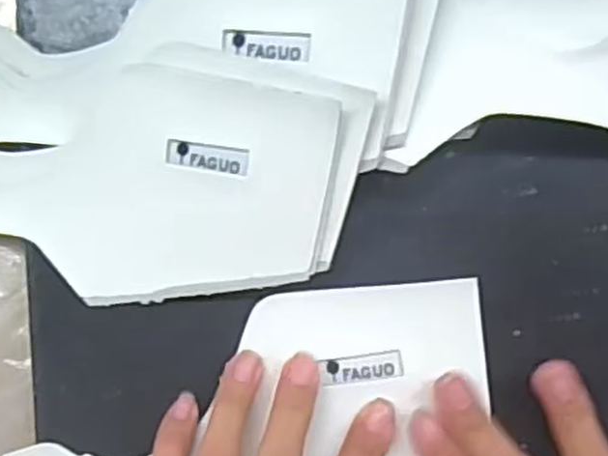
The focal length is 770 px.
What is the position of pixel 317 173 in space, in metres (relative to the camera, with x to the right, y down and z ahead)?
(0.004, -0.021, 0.308)

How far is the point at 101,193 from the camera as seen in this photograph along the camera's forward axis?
0.325 metres

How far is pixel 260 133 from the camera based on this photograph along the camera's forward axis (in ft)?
1.011

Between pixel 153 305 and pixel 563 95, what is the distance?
0.616 feet

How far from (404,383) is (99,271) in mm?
138

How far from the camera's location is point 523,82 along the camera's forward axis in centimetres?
32.4

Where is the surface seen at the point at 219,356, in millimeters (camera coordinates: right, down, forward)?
(-37, 56, 335)

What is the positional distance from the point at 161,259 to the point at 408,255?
10.4cm

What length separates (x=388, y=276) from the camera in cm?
33.6

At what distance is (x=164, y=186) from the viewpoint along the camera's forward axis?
0.320 m

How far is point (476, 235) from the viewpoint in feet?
1.110

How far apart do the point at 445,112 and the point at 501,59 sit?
0.104 ft

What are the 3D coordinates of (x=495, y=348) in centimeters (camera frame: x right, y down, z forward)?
(7.7, 4.9, 33.7)

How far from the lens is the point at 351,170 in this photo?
0.309 metres

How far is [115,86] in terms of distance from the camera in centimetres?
31.7

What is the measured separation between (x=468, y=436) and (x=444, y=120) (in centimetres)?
12.6

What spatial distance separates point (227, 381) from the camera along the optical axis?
1.067 ft

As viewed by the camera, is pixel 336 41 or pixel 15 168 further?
pixel 15 168

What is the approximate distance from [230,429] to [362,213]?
0.352 ft

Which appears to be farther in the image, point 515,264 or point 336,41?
point 515,264
